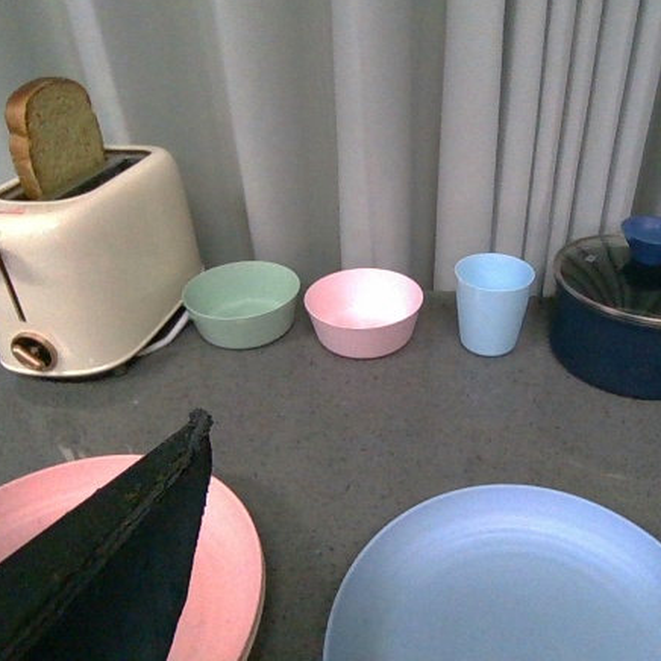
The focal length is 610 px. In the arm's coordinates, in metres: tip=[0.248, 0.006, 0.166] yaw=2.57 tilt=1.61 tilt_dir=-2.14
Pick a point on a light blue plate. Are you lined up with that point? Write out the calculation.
Light blue plate: pixel (528, 585)
Where the gripper would land if lowered straight down: below the image
Gap right in the image ≈ 0.059 m
Gap up in the image ≈ 0.170 m
Image right, in the arm's axes = (cos(yaw), sin(yaw)) = (cos(2.57), sin(2.57)) = (-0.841, 0.541)
Image up, in the arm's axes = (-sin(yaw), cos(yaw)) = (-0.541, -0.841)
Move = gap right × image right + gap up × image up = 0.059 × (-0.841, 0.541) + 0.170 × (-0.541, -0.841) = (-0.142, -0.111) m
Goal = tip + move = (0.248, 0.006) + (-0.142, -0.111) = (0.106, -0.105) m
Distance to move = √((-0.142)² + (-0.111)²) = 0.180 m
Lined up (within 0.02 m)? 0.180 ≥ 0.02, so no
